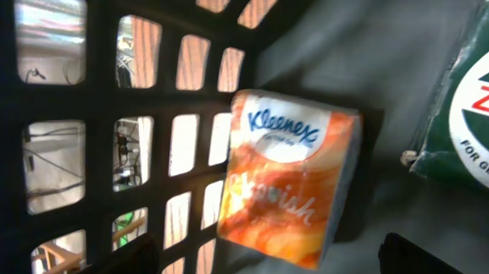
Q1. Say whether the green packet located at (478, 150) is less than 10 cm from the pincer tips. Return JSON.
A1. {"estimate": true}

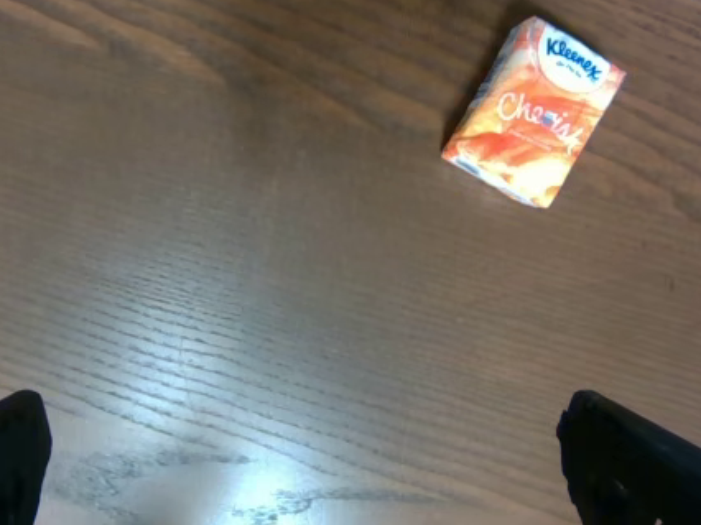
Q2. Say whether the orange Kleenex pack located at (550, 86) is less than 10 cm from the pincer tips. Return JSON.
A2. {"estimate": false}

